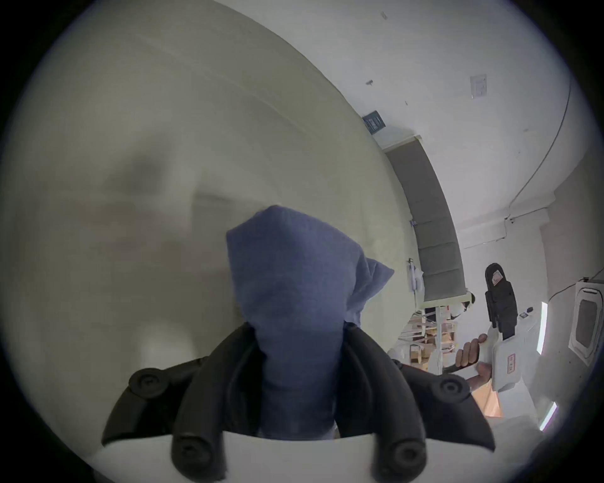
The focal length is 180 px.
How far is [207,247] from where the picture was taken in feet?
0.392

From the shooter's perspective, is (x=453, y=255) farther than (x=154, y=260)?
Yes

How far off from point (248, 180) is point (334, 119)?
0.456 metres

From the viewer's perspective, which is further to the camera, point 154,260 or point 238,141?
point 238,141

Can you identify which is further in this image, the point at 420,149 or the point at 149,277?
the point at 420,149

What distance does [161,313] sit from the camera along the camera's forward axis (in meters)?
0.086

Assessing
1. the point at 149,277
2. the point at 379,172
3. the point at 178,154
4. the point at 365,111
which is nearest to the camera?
the point at 149,277

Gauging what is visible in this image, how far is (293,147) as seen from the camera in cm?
23.6

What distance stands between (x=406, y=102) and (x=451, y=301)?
1275mm

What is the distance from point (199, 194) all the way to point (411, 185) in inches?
50.62

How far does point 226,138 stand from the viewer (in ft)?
0.489

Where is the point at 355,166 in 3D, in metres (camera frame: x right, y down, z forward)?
(0.146, -0.213, 0.457)

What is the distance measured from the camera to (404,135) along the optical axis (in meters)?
1.084

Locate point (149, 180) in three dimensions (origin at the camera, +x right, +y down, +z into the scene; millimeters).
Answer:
(-112, -45, 94)

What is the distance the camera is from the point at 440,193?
35.84 inches

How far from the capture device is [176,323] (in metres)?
0.092

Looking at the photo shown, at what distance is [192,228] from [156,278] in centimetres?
4.4

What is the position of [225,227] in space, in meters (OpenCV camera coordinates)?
(-0.061, -0.012, 0.134)

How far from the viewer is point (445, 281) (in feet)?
2.695

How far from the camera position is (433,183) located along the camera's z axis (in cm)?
94.2

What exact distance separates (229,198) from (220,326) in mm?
103

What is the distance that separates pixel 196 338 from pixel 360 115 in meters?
1.319

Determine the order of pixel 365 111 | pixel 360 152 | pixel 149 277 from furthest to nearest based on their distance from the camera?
pixel 365 111 > pixel 360 152 > pixel 149 277
